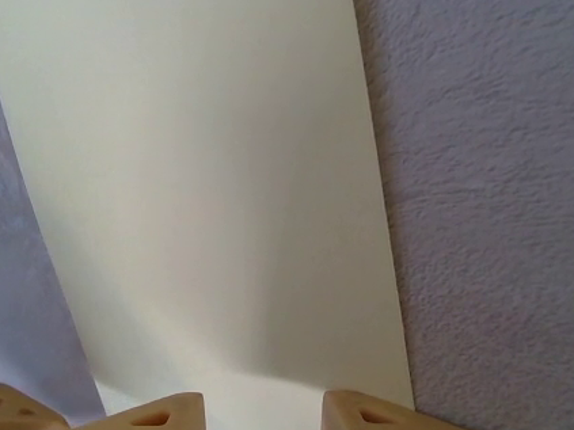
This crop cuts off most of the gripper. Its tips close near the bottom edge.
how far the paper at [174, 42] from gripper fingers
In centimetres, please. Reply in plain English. Looks like 6 centimeters.
